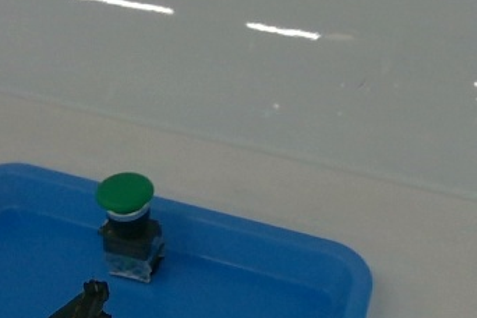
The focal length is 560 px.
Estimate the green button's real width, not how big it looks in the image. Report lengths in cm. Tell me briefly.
I'd put it at 3.6 cm.
